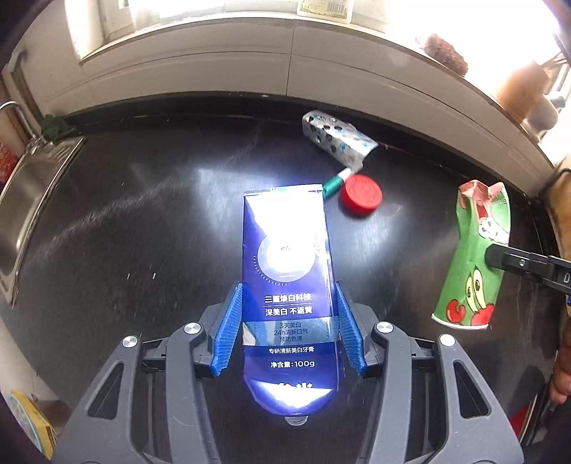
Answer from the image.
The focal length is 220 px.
The segment joining the green-and-white pen-like stick near (x=335, y=182) and the blue toothpaste tube near (x=287, y=271) has a length of 188 mm.
Going straight from the surface at (x=137, y=93) to the red bottle cap near (x=360, y=195) covers 451 mm.
The distance from the camera to the crumpled silver blister pack near (x=335, y=137) is 283 mm.
Between the red bottle cap near (x=360, y=195) and the blue toothpaste tube near (x=287, y=271), the greater distance from the camera belongs to the red bottle cap.
The 3D distance between the black countertop near (x=143, y=232) and the crumpled silver blister pack near (x=335, y=137) comes to 286 mm.
The depth at the black countertop near (x=143, y=232) is 233 mm.
